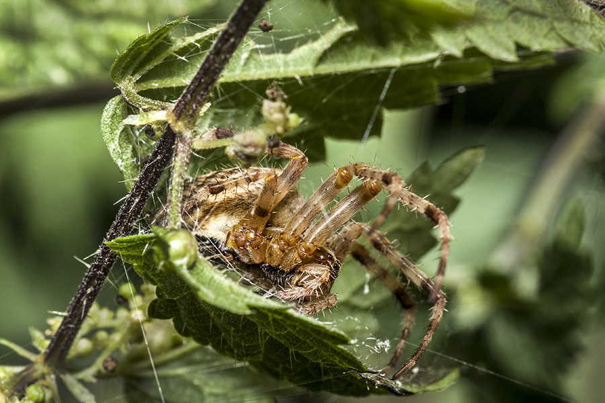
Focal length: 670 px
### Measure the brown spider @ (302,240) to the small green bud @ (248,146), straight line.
1.3 centimeters

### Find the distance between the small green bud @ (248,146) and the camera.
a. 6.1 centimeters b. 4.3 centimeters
b.

